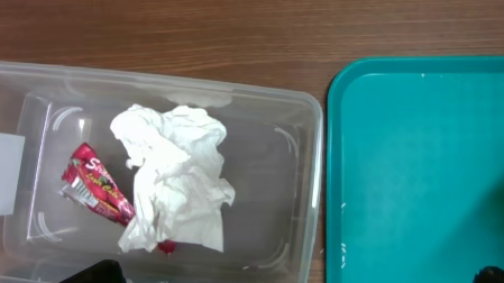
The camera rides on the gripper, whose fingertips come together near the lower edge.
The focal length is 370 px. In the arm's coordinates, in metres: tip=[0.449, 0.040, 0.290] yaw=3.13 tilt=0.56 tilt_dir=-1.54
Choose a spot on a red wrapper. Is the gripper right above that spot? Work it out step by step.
Red wrapper: at (91, 190)
Going straight down, the gripper lands at: (305, 219)
Error right in the image ~ -0.208 m
Error up in the image ~ 0.021 m
Image right, in the arm's axes = (cos(yaw), sin(yaw)) = (cos(3.13), sin(3.13)) = (-1.000, 0.012)
Image up, in the arm's axes = (-sin(yaw), cos(yaw)) = (-0.012, -1.000)
Move = error right * image right + error up * image up = -0.208 * (-1.000, 0.012) + 0.021 * (-0.012, -1.000) = (0.208, -0.023) m
Target = tip + move = (0.449, 0.040) + (0.208, -0.023) = (0.657, 0.017) m
Distance to move = sqrt(0.208**2 + (-0.023)**2) = 0.209 m
Lined up (within 0.02 m)? 0.209 >= 0.02, so no
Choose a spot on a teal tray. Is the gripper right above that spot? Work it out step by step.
Teal tray: at (460, 134)
Going straight down, the gripper lands at: (305, 219)
Error right in the image ~ 0.163 m
Error up in the image ~ 0.084 m
Image right, in the arm's axes = (cos(yaw), sin(yaw)) = (cos(3.13), sin(3.13)) = (-1.000, 0.012)
Image up, in the arm's axes = (-sin(yaw), cos(yaw)) = (-0.012, -1.000)
Move = error right * image right + error up * image up = 0.163 * (-1.000, 0.012) + 0.084 * (-0.012, -1.000) = (-0.164, -0.082) m
Target = tip + move = (0.449, 0.040) + (-0.164, -0.082) = (0.285, -0.042) m
Distance to move = sqrt((-0.164)**2 + (-0.082)**2) = 0.183 m
Lined up (within 0.02 m)? 0.183 >= 0.02, so no
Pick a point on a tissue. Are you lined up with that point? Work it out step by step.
Tissue: at (171, 139)
Going straight down, the gripper lands at: (305, 219)
Error right in the image ~ -0.130 m
Error up in the image ~ 0.070 m
Image right, in the arm's axes = (cos(yaw), sin(yaw)) = (cos(3.13), sin(3.13)) = (-1.000, 0.012)
Image up, in the arm's axes = (-sin(yaw), cos(yaw)) = (-0.012, -1.000)
Move = error right * image right + error up * image up = -0.130 * (-1.000, 0.012) + 0.070 * (-0.012, -1.000) = (0.129, -0.072) m
Target = tip + move = (0.449, 0.040) + (0.129, -0.072) = (0.578, -0.032) m
Distance to move = sqrt(0.129**2 + (-0.072)**2) = 0.148 m
Lined up (within 0.02 m)? 0.148 >= 0.02, so no
